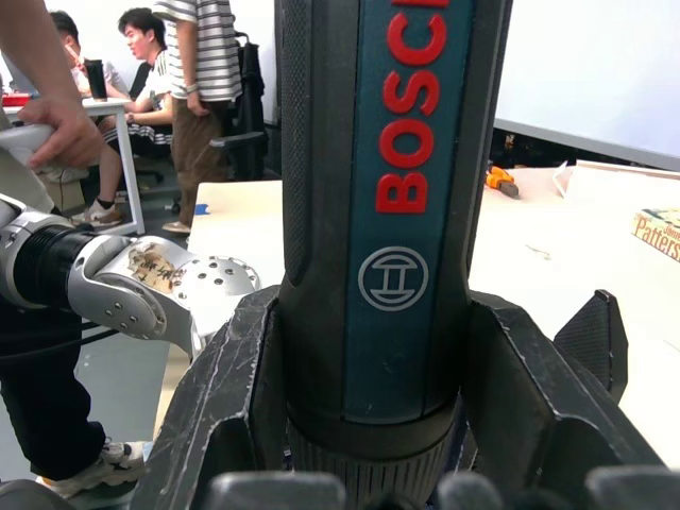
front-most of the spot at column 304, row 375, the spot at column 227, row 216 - the spot at column 304, row 375
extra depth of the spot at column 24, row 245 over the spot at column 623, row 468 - 21.5 cm
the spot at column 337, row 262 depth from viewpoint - 6.8 cm
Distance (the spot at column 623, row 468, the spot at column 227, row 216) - 55.5 cm
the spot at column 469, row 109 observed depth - 6.2 cm
